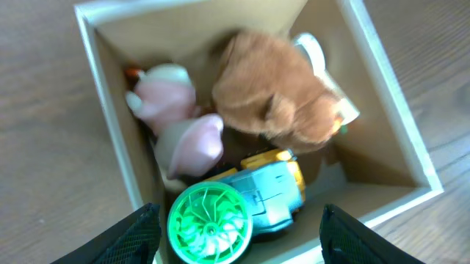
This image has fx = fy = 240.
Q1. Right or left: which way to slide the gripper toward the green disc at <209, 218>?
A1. Should be left.

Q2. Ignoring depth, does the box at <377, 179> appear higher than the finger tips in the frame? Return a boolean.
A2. True.

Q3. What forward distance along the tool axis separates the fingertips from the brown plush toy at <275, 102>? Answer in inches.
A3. 3.6 inches forward.

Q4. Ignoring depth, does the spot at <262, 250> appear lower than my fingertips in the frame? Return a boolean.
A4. True.

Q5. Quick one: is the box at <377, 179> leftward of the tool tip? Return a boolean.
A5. False

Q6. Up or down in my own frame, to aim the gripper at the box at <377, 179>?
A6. Go down.

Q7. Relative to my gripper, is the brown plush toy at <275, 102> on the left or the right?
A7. Looks like right.

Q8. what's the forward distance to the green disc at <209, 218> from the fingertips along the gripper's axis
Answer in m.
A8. 0.035 meters forward.

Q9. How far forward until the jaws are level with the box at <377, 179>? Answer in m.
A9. Looks like 0.098 meters.

